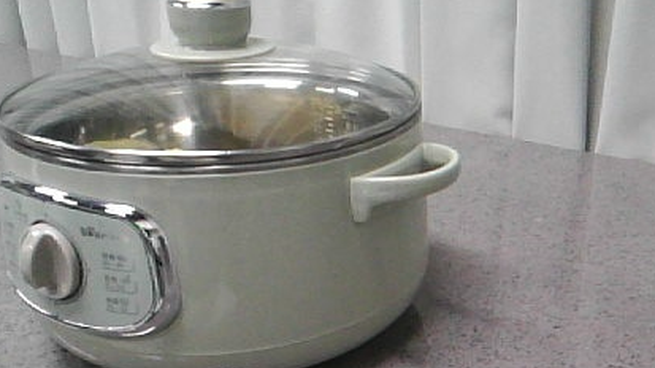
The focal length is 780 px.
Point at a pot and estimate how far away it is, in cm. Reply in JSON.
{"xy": [218, 189], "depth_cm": 36.5}
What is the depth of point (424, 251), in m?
0.482
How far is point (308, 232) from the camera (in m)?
0.391
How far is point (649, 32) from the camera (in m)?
0.749
